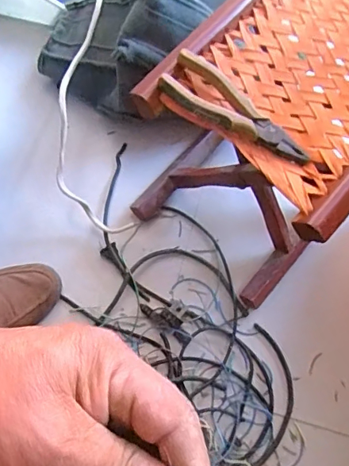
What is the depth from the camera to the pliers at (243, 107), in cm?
48.8
